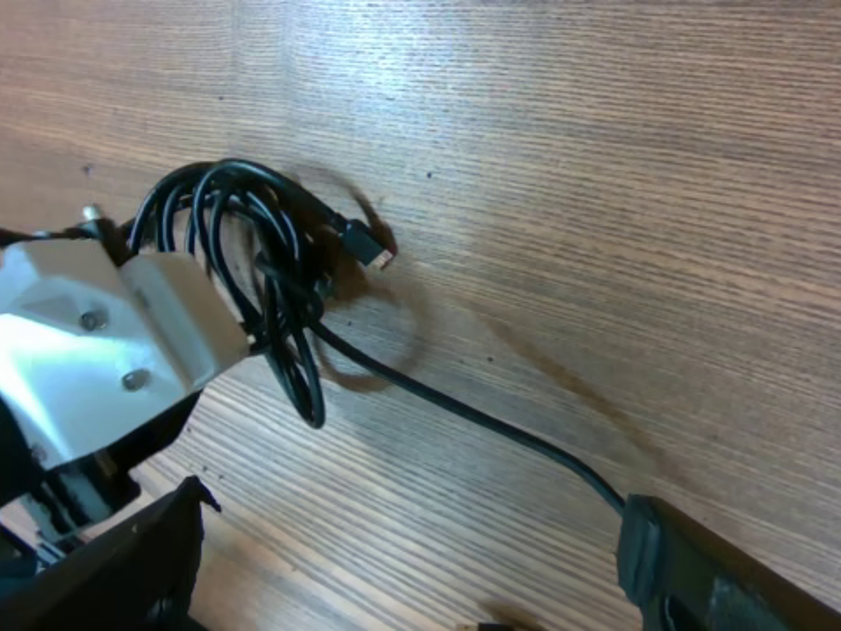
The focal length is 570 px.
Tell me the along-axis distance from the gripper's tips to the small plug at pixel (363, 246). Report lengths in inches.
The small plug at pixel (363, 246): 7.9in.

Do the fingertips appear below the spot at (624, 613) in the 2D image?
No.

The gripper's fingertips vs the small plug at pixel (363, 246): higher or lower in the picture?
The gripper's fingertips are lower in the picture.

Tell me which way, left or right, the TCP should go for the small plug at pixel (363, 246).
Easy: left.

